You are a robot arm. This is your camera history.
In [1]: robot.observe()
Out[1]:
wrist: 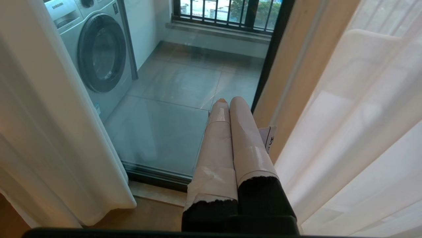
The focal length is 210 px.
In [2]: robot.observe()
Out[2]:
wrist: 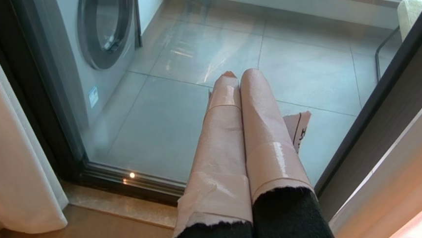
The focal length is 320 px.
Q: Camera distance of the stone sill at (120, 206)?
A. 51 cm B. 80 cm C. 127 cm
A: C
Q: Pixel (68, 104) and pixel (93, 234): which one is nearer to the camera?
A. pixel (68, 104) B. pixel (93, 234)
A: A
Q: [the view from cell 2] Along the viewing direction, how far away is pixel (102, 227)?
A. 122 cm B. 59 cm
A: A
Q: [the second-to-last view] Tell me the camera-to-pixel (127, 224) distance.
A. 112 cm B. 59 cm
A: A
